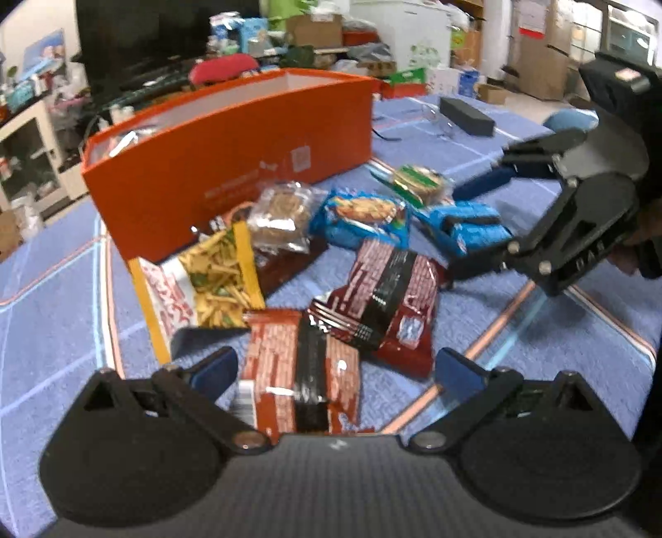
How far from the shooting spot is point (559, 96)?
299.1cm

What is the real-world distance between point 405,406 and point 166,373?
116 mm

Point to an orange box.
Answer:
(231,166)

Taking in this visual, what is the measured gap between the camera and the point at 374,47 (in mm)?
1429

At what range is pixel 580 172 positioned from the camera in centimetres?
15.0

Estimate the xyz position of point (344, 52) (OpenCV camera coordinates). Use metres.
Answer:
(0.014, -1.321, 1.487)

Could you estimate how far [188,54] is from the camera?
1.188 metres

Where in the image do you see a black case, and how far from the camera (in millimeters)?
(466, 114), 434 millimeters

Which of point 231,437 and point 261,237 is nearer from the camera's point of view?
point 231,437

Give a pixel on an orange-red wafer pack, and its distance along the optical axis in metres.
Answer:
[297, 372], 0.140 metres

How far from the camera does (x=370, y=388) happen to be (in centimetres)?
15.7

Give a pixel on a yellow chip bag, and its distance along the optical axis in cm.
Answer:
[219, 277], 17.8 cm

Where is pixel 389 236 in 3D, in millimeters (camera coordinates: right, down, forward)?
(34, -28, 221)

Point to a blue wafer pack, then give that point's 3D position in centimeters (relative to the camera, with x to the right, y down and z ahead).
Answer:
[462, 226], at (8.8, -3.5, 21.1)

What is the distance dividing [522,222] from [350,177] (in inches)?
7.30

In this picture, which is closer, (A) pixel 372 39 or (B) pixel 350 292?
(B) pixel 350 292

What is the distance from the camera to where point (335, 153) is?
305 mm

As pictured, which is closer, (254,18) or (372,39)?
(254,18)

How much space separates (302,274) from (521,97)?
13.360 ft

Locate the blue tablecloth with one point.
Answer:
(62, 289)

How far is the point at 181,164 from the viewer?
0.202 m

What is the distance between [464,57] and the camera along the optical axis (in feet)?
6.661

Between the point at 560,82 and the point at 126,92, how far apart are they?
188.99 inches
